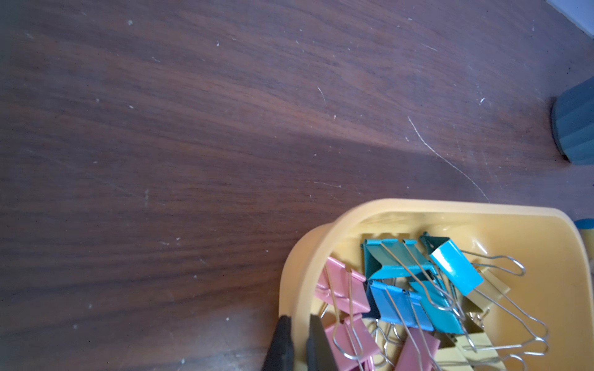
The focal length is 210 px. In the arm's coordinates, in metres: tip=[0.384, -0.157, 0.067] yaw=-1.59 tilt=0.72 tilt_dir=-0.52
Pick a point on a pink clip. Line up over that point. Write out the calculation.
Pink clip: at (341, 276)
Spot straight below the gripper: (270, 293)
Gap right in the picture ~ 0.047 m
Gap up in the picture ~ 0.009 m
Picture right, in the arm's axes = (cos(yaw), sin(yaw)) = (cos(-1.59), sin(-1.59)) = (-0.019, -1.000)
Picture up, in the arm's axes = (-sin(yaw), cos(yaw)) = (1.000, -0.019)
Move = gap right * picture right + gap up * picture up = 0.047 * (-0.019, -1.000) + 0.009 * (1.000, -0.019) = (0.008, -0.047) m
Goal = tip + move = (0.384, -0.157) + (0.008, -0.047) = (0.392, -0.204) m
Length of the move = sqrt(0.008**2 + (-0.047)**2) = 0.048 m
Lined up before moving (within 0.02 m)? 0.048 >= 0.02, so no
